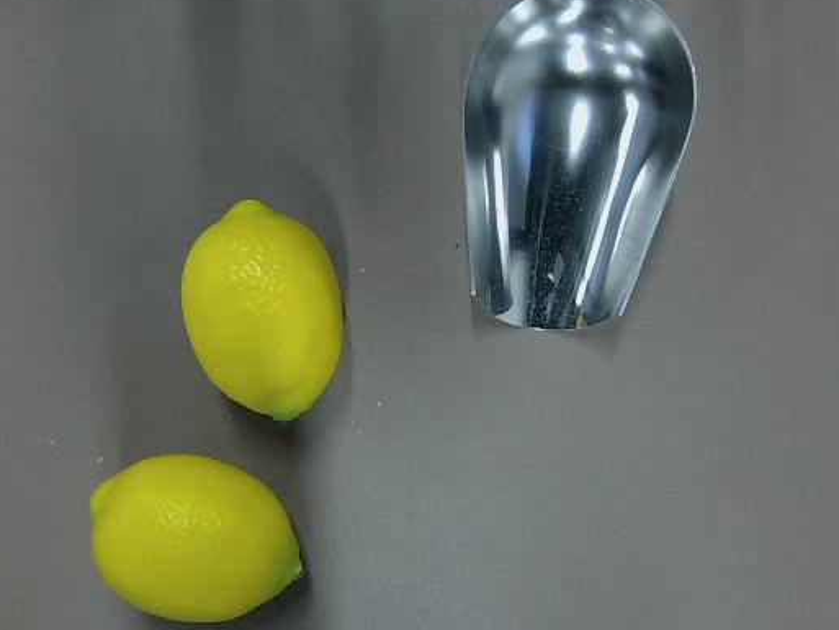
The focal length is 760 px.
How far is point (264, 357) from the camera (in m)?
0.30
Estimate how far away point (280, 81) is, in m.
0.35
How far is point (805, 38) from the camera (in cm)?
35.8
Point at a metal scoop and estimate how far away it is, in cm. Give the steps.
Position in the image: (579, 153)
Endpoints: (465, 139), (687, 139)
Size in the image = 687 - 465 = 222 px
True size ≈ 9.6 cm
Depth = focal length * true size / size in the image = 760 * 9.6 / 222 = 32.9 cm
